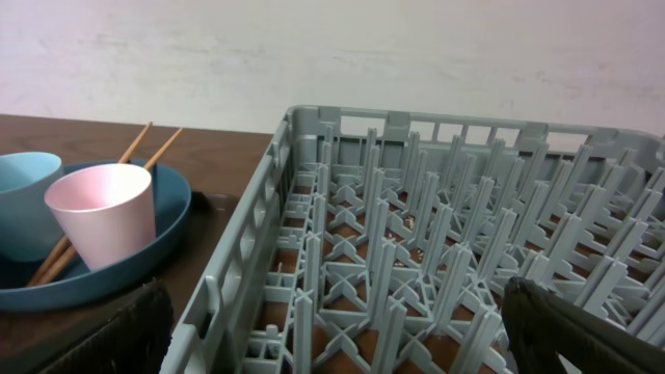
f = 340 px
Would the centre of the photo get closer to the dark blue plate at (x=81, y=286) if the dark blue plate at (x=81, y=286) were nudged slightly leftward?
no
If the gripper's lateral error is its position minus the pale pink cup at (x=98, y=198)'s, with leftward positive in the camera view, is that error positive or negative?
negative
